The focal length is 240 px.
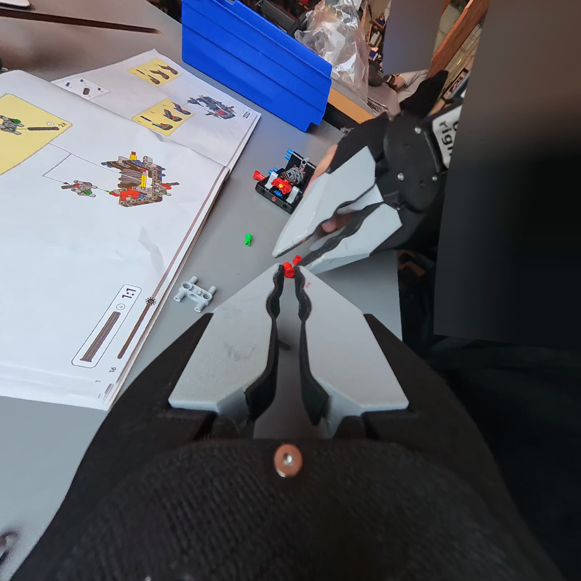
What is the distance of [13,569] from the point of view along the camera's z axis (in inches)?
3.48

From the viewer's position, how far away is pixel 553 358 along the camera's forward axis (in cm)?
22.1

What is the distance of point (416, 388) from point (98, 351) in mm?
159

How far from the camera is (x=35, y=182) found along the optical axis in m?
0.178

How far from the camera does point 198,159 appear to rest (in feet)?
0.865

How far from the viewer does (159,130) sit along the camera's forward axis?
28.1cm

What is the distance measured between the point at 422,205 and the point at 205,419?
0.210m

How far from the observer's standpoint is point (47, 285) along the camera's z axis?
0.144m

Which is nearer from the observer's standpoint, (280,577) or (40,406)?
(280,577)

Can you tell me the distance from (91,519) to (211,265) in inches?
7.10

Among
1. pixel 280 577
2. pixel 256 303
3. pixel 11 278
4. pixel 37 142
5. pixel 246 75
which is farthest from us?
pixel 246 75

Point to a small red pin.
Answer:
[288,270]

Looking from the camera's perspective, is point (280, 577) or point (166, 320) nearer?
point (280, 577)

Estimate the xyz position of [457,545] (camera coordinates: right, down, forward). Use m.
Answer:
(0.027, 0.041, 0.040)

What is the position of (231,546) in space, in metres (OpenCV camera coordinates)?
(-0.010, 0.042, 0.040)

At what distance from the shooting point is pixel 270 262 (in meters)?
0.242

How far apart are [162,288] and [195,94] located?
0.386m

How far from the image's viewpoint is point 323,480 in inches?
1.85

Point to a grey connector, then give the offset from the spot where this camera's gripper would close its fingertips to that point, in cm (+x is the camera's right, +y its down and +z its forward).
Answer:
[195, 293], offset (-6.9, 1.8, 2.6)
